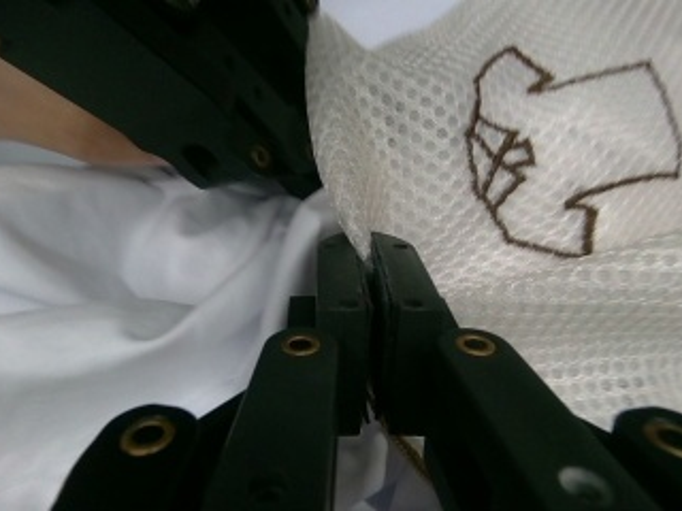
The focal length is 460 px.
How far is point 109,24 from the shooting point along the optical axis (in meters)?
0.086

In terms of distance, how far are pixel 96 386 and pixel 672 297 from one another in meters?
0.200

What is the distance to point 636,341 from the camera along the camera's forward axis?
0.506 ft

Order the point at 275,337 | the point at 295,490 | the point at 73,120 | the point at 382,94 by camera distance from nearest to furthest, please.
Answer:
1. the point at 295,490
2. the point at 275,337
3. the point at 73,120
4. the point at 382,94

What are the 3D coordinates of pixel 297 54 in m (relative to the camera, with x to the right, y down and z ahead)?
(-0.012, -0.057, 0.131)

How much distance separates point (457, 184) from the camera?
17.2 cm

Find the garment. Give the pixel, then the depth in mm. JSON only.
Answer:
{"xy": [62, 341], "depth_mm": 166}

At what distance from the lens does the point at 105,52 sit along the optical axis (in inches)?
3.55

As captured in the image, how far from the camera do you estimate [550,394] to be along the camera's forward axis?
0.062m

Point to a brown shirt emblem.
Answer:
(574,150)

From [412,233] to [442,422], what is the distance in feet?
0.319

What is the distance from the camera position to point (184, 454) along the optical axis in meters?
0.054

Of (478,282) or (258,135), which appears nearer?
(258,135)

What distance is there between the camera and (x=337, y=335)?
0.264 ft

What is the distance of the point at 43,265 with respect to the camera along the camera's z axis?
6.87 inches

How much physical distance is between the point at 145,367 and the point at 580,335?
0.148 meters

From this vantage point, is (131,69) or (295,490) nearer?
(295,490)

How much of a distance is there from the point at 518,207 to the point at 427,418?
11.9 cm

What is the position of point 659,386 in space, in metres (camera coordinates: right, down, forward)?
(0.100, 0.041, 0.149)
